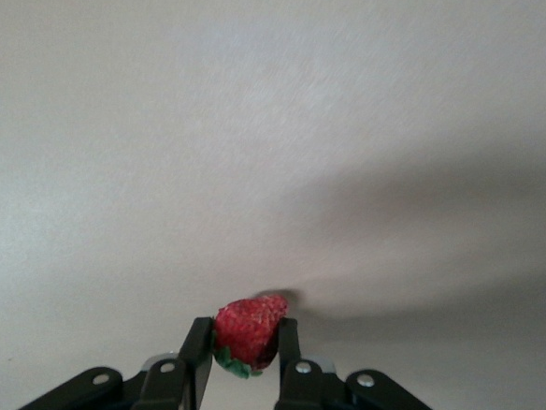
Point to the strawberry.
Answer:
(247,332)

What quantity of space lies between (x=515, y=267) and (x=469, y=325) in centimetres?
3.1

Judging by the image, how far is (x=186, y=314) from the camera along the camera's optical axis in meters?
0.196

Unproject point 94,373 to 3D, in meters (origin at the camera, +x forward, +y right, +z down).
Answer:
(0.110, -0.055, 0.052)

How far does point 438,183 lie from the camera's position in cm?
14.6

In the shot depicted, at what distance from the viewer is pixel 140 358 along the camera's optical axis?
0.212m

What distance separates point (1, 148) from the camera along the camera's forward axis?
21.9 centimetres

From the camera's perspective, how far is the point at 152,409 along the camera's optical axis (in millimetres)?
91

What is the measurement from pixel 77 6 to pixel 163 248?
13.3 cm

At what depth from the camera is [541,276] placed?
5.45 inches

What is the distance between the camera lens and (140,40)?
17.7 centimetres

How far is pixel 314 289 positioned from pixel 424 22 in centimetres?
12.1

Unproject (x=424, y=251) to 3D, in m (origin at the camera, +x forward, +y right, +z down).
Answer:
(0.151, 0.064, 0.019)

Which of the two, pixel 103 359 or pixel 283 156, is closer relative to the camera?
pixel 283 156

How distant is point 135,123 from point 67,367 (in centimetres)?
16.7

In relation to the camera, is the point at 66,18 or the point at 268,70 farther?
the point at 66,18

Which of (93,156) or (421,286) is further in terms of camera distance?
(93,156)

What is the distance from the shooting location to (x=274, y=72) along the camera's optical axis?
6.31 inches
